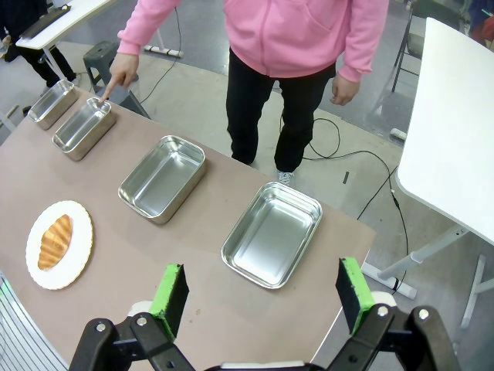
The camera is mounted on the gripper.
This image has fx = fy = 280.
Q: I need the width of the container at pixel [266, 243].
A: Roughly 13.4 cm.
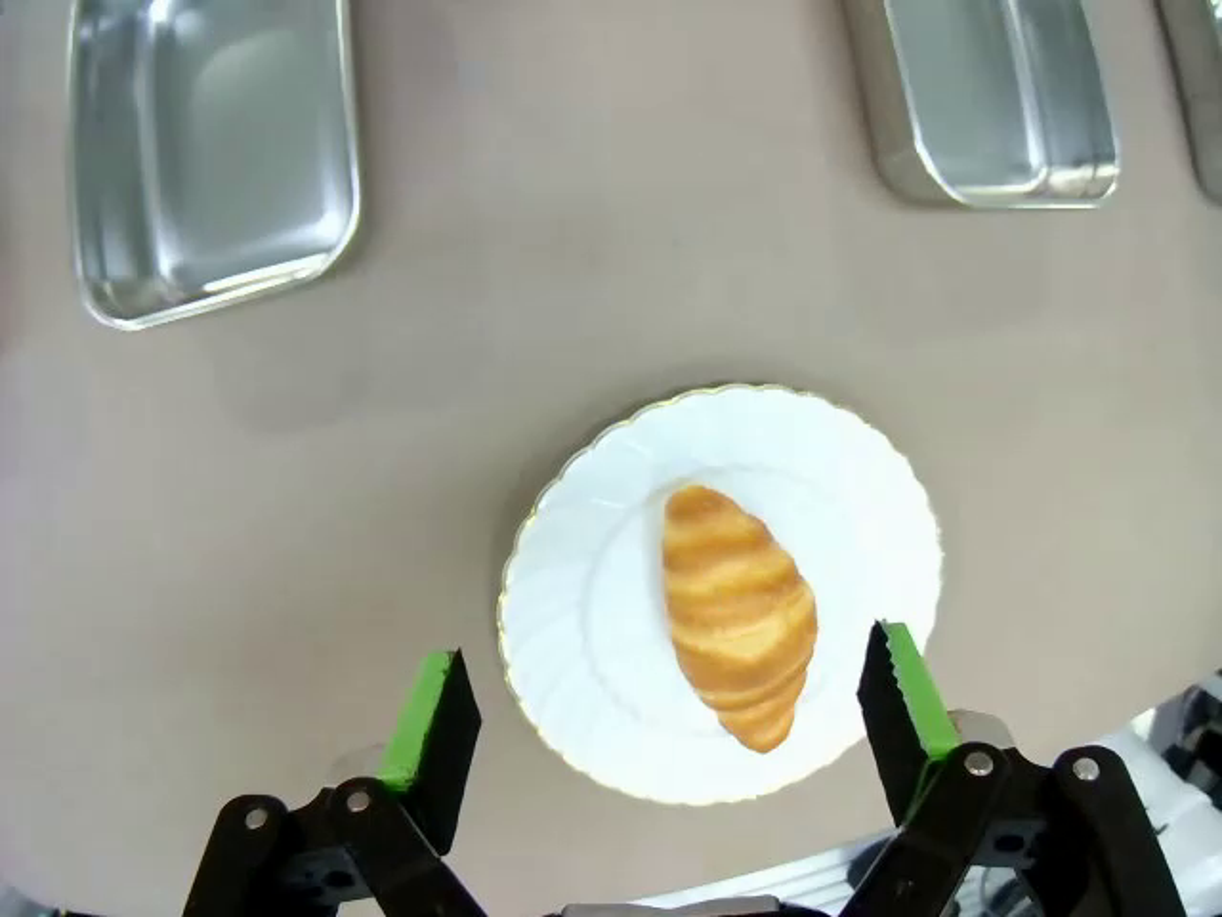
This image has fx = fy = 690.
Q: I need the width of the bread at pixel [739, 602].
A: Roughly 6.6 cm.
